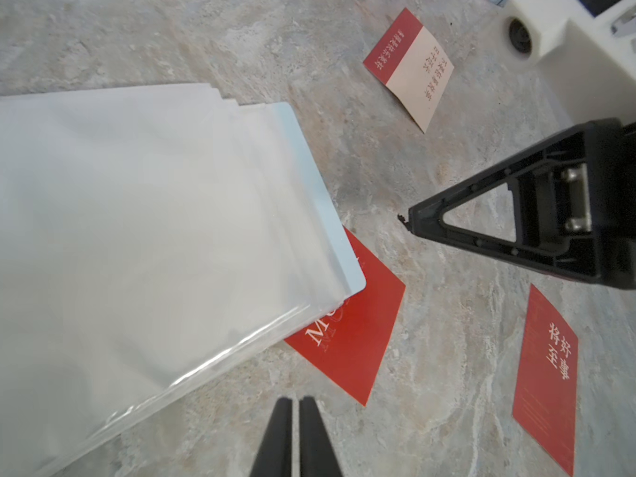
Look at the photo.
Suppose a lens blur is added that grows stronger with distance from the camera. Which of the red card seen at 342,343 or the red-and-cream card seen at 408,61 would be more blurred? the red-and-cream card
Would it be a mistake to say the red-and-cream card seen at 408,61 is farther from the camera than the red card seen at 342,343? no
